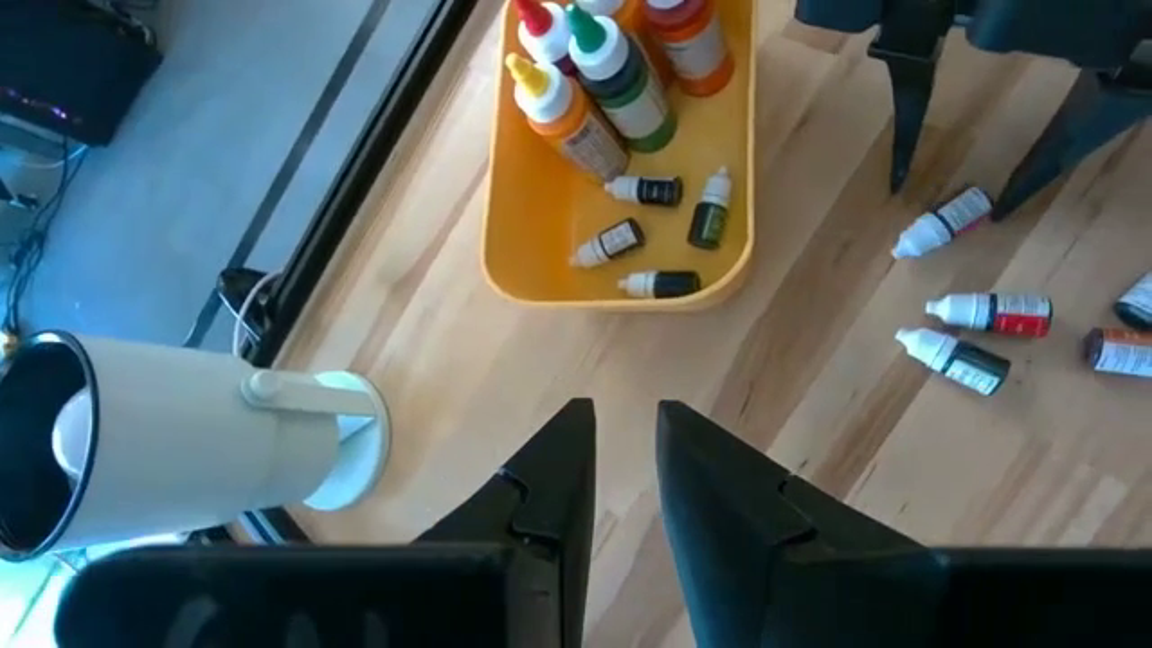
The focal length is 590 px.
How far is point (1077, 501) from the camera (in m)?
0.259
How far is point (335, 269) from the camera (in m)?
0.477
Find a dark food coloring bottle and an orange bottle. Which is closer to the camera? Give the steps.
Dark food coloring bottle: at (954, 359), depth ≈ 27.7 cm
Orange bottle: at (562, 114), depth ≈ 30.7 cm
Comparison: 27.7 < 30.7
Answer: dark food coloring bottle
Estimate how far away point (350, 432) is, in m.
0.410
